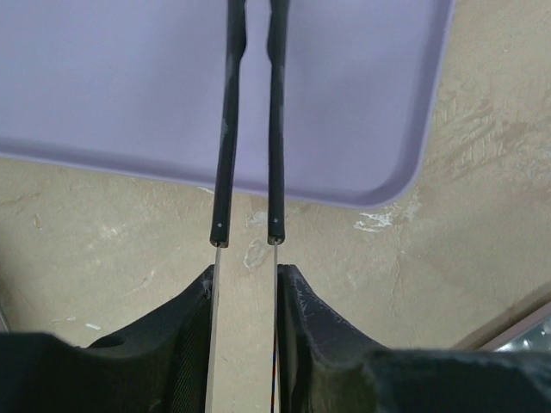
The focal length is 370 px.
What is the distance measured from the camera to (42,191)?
0.716 feet

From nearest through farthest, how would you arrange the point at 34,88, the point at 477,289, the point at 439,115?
the point at 34,88 < the point at 439,115 < the point at 477,289

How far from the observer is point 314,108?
221 mm

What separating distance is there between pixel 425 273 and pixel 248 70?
0.568ft

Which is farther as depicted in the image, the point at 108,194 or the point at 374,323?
the point at 374,323

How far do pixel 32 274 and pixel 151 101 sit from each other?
129 millimetres

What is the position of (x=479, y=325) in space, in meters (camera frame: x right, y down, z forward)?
(0.143, 0.084, 0.257)

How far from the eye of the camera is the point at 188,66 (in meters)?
0.212

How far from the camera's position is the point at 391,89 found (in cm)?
22.3

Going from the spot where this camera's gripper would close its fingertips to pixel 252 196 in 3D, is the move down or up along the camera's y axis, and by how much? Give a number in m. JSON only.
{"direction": "up", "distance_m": 0.033}

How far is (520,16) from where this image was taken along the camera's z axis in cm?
22.6

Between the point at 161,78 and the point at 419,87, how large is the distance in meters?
0.153

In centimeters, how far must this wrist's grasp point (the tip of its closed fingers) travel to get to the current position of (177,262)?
10.0

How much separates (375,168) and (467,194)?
6.6 centimetres

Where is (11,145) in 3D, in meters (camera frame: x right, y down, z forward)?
(-0.151, -0.035, 0.210)

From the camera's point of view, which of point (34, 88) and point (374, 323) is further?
point (374, 323)

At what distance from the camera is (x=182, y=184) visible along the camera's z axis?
210mm

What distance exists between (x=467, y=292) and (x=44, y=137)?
0.285 m

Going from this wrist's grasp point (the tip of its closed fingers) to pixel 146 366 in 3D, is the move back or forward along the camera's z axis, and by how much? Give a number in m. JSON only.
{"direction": "back", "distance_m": 0.085}

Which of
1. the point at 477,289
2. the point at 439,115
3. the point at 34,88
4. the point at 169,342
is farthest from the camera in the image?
the point at 477,289

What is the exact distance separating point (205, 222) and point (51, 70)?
122 mm

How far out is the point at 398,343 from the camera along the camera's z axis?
25.4 centimetres

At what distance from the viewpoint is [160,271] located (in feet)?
0.761

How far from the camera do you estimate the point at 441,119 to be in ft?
0.759

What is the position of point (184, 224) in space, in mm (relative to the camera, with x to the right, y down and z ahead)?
(-56, 11, 229)

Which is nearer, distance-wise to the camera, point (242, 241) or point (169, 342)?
point (169, 342)

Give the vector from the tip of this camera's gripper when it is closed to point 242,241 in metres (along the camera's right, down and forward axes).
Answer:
(-0.013, -0.004, 0.085)
